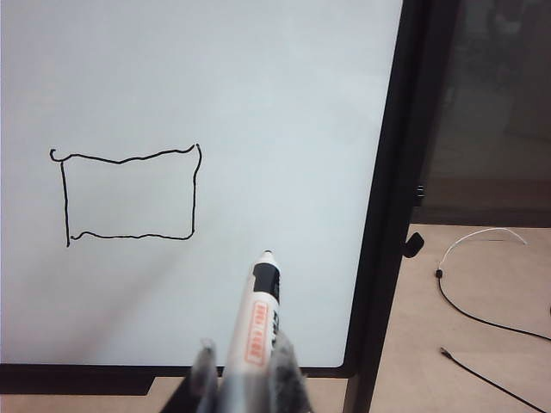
how far away is the whiteboard at (259,103) from the camera in this shot
Answer in a sentence.
Answer: I'd say 0.316 meters.
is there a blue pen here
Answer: No.
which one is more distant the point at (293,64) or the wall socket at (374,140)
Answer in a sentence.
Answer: I can't tell, because I don't see any wall socket.
